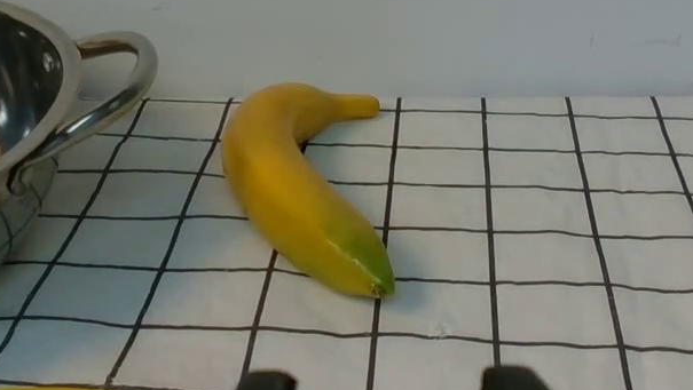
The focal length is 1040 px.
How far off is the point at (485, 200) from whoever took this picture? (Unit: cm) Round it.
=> 50 centimetres
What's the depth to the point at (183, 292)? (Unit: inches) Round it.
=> 17 inches
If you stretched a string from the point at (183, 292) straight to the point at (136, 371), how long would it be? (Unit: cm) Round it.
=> 5 centimetres
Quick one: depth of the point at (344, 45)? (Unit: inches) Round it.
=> 23 inches
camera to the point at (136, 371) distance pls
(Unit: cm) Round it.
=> 39 centimetres
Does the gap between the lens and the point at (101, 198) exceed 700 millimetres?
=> no
